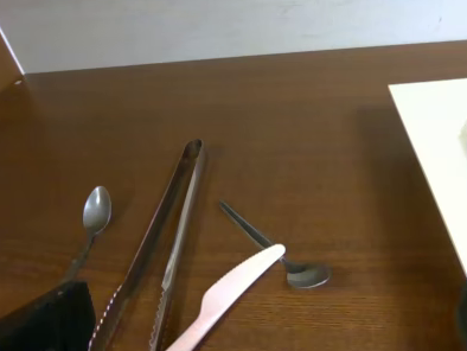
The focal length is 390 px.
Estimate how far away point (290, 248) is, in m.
0.305
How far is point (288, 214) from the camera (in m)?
0.334
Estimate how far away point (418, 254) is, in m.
0.286
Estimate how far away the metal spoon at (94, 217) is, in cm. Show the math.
Real span ≈ 7.4 cm
Edges: (80, 268), (104, 187)
Apparent span = √((104 - 80)² + (268 - 187)²) = 84 px
Distance from the camera = focal length × real span / apparent span = 390 × 7.4 / 84 = 34.4 cm
